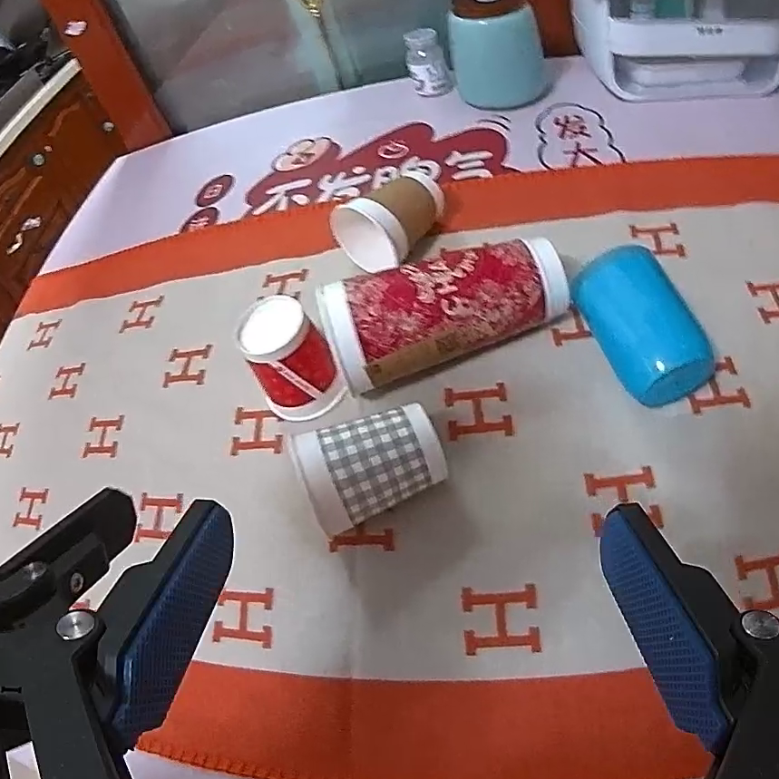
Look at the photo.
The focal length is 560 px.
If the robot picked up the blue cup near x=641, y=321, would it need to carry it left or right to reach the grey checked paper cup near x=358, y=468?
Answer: left
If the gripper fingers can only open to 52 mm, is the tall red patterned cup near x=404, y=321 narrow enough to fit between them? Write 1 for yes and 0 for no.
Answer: 0
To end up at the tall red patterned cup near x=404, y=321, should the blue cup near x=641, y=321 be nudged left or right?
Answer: left
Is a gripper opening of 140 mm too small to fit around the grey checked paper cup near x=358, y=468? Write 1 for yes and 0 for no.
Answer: 0
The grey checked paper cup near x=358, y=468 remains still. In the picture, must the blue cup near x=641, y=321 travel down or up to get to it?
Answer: down
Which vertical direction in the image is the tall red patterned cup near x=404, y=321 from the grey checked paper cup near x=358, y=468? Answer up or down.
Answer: up
